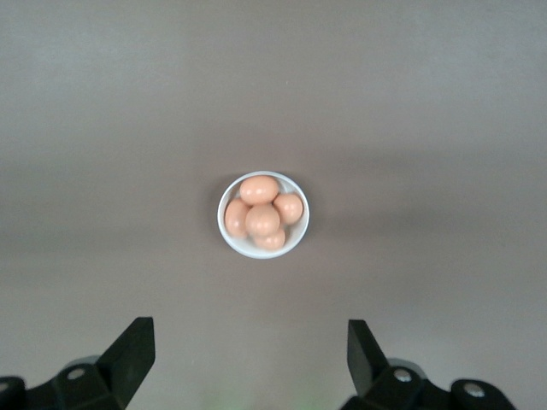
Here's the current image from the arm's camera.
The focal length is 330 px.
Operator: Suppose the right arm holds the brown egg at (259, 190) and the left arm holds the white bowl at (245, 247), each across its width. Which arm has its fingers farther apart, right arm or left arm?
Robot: left arm
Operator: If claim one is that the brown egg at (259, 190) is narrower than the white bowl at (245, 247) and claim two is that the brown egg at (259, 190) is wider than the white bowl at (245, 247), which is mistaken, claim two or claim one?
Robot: claim two
